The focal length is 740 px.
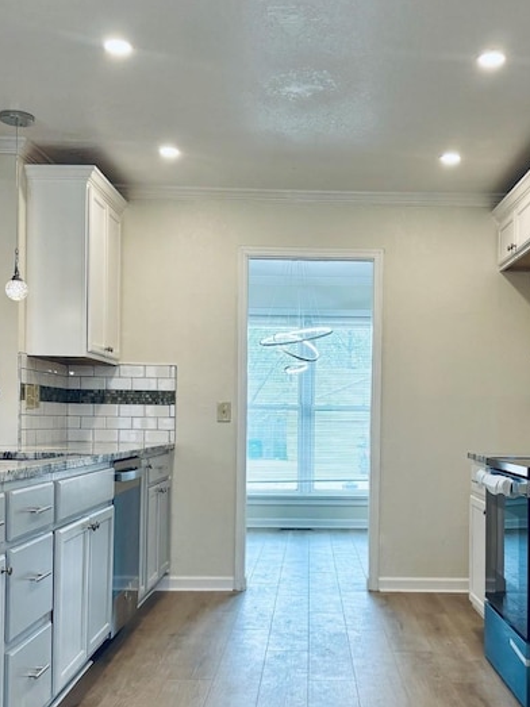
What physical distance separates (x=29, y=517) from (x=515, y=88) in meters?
2.52

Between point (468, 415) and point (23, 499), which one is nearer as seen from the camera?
point (23, 499)

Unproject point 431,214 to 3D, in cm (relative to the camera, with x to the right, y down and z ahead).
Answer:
(103, -85, 460)

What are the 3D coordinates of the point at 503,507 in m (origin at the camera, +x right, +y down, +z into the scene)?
(0.99, 0.64, 2.99)

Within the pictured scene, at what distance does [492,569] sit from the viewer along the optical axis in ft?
10.4

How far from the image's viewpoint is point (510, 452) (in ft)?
14.6

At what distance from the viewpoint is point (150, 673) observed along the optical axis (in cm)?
304

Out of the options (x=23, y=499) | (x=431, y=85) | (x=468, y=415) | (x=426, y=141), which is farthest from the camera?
(x=468, y=415)

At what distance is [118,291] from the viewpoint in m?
4.58

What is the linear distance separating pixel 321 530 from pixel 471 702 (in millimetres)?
4716

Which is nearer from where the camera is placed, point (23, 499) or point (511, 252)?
point (23, 499)

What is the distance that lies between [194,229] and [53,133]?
3.46 feet

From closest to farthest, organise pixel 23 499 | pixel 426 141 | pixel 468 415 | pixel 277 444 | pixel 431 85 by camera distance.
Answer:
pixel 23 499 < pixel 431 85 < pixel 426 141 < pixel 468 415 < pixel 277 444

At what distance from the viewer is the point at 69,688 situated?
109 inches

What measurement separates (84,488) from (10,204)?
1769mm

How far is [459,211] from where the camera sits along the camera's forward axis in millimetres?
4598

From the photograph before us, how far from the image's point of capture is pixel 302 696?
274 centimetres

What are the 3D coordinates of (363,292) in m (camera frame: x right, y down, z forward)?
(1.02, -0.62, 7.72)

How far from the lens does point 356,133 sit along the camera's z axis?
12.1 ft

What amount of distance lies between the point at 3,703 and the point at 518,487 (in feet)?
6.18

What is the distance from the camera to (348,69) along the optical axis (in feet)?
10.0

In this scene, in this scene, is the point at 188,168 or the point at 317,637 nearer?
the point at 317,637

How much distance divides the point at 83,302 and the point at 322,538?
12.3ft
